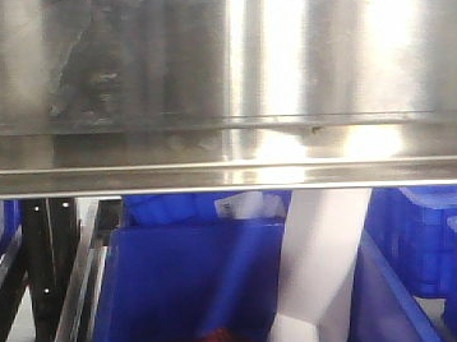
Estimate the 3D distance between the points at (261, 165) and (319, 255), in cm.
58.5
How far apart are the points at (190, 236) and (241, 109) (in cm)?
63.8
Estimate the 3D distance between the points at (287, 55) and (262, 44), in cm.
1.2
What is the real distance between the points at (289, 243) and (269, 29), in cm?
65.7
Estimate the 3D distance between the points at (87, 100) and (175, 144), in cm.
5.9
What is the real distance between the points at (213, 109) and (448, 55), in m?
0.107
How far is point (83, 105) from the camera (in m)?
0.278
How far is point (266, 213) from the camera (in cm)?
93.7
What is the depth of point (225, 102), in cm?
28.0
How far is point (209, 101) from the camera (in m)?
0.279
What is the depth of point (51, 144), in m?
0.312
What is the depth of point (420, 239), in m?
1.004
